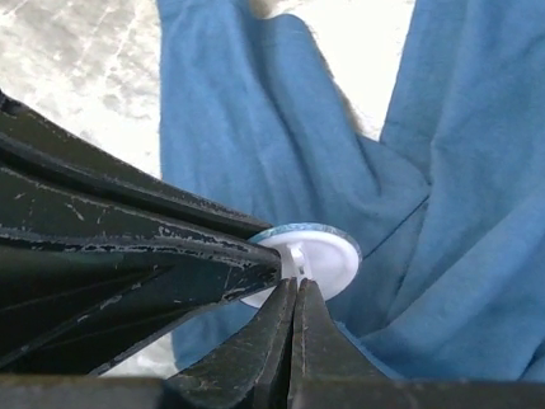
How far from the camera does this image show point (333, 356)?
3.43 inches

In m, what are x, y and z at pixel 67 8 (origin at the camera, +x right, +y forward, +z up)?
(-0.126, 0.326, 0.122)

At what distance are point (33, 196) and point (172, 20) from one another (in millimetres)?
207

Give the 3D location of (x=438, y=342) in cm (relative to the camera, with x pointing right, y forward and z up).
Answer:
(6.1, 17.6, -5.0)

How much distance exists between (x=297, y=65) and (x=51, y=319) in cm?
16.7

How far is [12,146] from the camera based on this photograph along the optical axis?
0.103m

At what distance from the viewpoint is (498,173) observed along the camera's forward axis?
19.8 cm

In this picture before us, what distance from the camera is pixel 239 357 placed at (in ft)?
0.289

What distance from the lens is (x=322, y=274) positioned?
15.7 centimetres

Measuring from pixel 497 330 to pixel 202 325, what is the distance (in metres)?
0.143

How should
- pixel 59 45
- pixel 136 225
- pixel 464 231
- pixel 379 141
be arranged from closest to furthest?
1. pixel 136 225
2. pixel 464 231
3. pixel 379 141
4. pixel 59 45

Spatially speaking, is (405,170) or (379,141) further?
(379,141)

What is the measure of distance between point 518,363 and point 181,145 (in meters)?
0.197

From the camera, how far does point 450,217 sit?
0.187 m

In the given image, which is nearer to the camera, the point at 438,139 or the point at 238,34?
the point at 438,139

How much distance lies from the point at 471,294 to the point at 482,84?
0.088 meters

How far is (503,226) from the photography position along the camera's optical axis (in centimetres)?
17.5

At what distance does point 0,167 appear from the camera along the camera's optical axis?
102 millimetres

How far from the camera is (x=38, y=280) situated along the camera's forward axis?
11.7 centimetres

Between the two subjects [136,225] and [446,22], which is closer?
[136,225]

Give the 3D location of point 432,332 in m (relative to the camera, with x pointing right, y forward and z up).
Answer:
(0.058, 0.176, -0.046)

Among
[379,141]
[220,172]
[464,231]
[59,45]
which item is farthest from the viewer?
[59,45]

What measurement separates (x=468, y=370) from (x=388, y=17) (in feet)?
0.541
